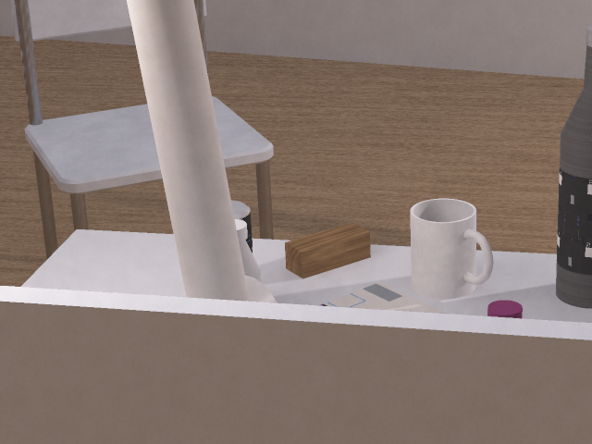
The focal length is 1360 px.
(1) How much extra depth does the block @ (327,250) have over the surface at (178,151)?
Solution: 0.45 m
(2) What's the depth to the surface at (156,176)?
Solution: 2.64 m
(3) How far does the mug @ (446,249) lie from the point of view of this shot?
Solution: 1.49 m
(4) How far away does the surface at (154,117) sit from the point where this was shot?
Solution: 1.14 m
(5) distance from the block @ (327,250) to the mug @ (446,249)?
Solution: 0.16 m
(6) Where along the depth axis is the surface at (433,232), counting from the camera?
Solution: 1.48 m
(7) How far is it from the surface at (156,176) over to the surface at (468,212)?
Solution: 1.21 m
(8) Give the depth of the surface at (468,212) relative to the camera.
Solution: 1.53 m
